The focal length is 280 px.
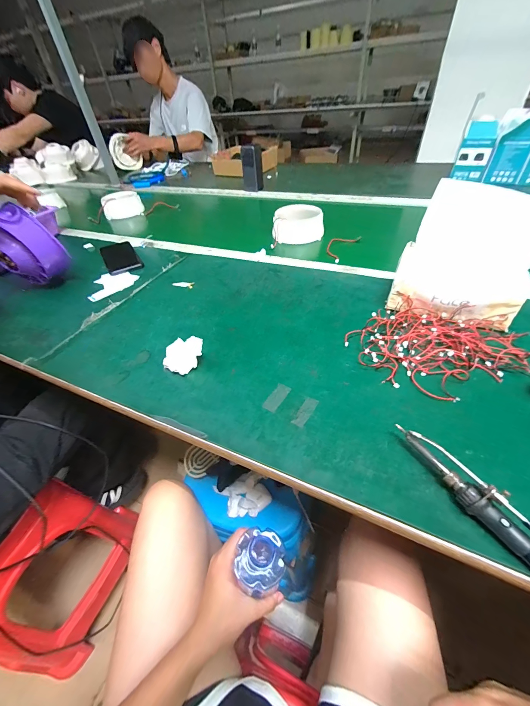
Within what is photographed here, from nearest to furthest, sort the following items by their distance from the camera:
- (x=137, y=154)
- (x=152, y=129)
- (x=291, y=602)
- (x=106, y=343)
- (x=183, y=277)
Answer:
(x=106, y=343) < (x=183, y=277) < (x=291, y=602) < (x=137, y=154) < (x=152, y=129)

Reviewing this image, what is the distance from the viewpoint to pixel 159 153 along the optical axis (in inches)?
63.85

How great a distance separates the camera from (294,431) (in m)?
0.300

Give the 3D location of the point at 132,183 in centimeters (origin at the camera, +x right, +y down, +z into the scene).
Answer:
(-57.2, -73.2, 119.2)

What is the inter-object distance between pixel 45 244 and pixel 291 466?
0.595m

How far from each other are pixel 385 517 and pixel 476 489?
0.250ft

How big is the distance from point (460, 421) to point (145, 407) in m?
0.363

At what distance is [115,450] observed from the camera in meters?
0.710

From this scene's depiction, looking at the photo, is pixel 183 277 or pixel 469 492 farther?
pixel 183 277

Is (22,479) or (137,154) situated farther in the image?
(137,154)

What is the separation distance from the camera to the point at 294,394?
33.7 cm

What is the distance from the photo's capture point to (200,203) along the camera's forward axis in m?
1.564

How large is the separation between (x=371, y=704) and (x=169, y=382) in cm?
40.6

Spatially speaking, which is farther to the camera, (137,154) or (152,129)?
(152,129)

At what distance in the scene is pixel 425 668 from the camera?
0.289m

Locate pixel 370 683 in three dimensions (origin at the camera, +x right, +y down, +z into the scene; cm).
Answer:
(11.3, 35.4, 29.6)

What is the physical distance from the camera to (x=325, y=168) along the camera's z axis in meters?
1.120

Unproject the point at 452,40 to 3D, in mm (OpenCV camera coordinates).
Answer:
(1199, -1996, 1766)

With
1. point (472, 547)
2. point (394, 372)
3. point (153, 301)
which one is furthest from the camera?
point (153, 301)

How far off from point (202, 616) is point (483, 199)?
61.8 cm

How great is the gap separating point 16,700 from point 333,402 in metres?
1.216

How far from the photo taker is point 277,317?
45.7cm

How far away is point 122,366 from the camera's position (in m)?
0.396
